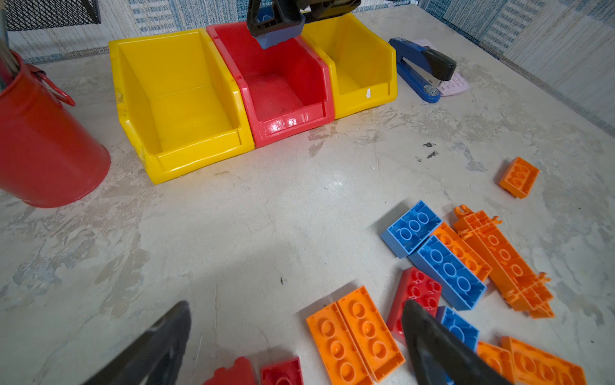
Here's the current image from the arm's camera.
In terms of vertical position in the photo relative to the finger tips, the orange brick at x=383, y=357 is further down.
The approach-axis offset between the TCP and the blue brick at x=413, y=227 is 14.3cm.
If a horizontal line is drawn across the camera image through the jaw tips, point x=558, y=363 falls below it.
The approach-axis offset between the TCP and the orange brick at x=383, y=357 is 4.3cm.
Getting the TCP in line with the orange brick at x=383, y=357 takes 7.8cm right and 12.2cm down.
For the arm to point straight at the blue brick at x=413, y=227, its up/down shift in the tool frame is 6.8cm down.
